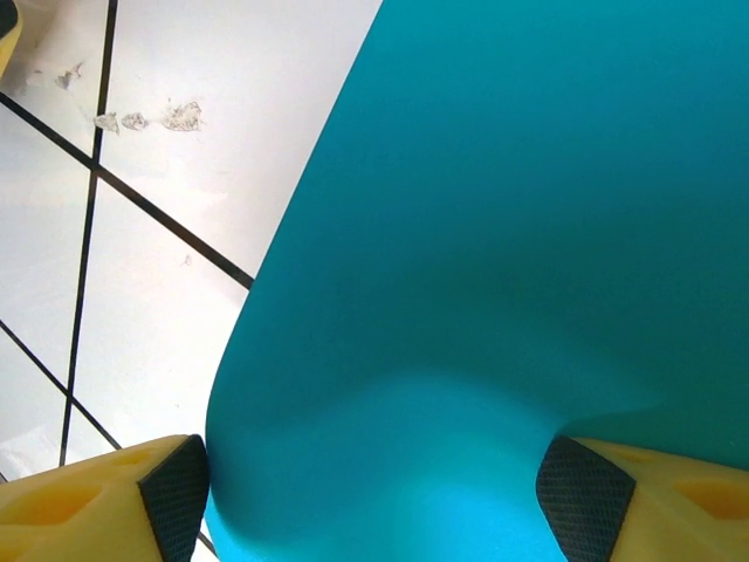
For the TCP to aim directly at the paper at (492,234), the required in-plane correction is 2 cm to the right and 4 cm up.
